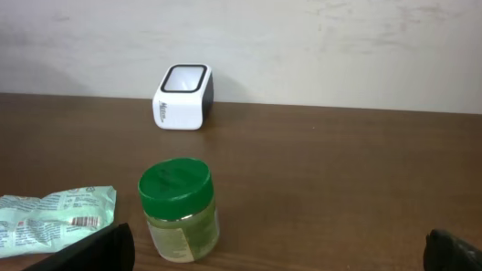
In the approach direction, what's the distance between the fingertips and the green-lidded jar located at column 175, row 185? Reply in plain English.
Depth-wise, along the approach, the green-lidded jar located at column 175, row 185 lies in front of the fingers by 14.7 cm.

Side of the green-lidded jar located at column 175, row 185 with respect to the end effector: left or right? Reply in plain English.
Compared with the jaws, the green-lidded jar located at column 175, row 185 is off to the left.

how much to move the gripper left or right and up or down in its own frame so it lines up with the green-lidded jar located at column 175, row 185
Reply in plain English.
Aligning the claw with the green-lidded jar located at column 175, row 185 in the tool frame takes 8.5 cm to the left and 7.8 cm down.

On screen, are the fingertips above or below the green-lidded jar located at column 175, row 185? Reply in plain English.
In the 2D image, the fingertips are below the green-lidded jar located at column 175, row 185.

